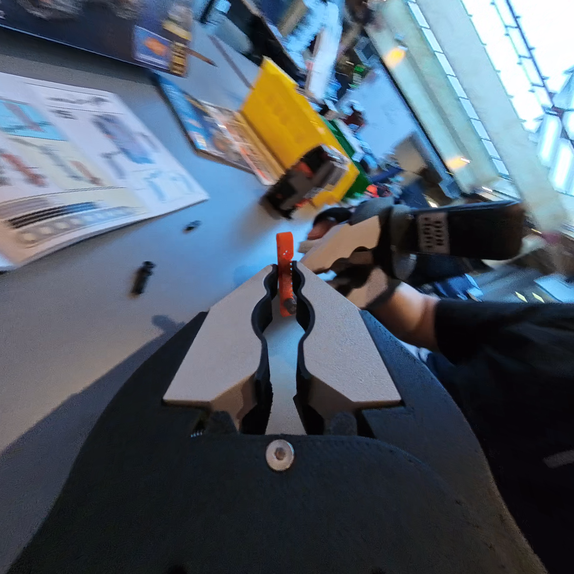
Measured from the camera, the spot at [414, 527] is 4.1 cm away.
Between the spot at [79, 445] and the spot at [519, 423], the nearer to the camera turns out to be the spot at [79, 445].
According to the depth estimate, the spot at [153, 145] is 24.1 cm from the camera.
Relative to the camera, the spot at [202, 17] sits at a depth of 229.5 cm.
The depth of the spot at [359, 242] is 19.6 cm.
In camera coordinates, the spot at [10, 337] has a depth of 10.6 cm.
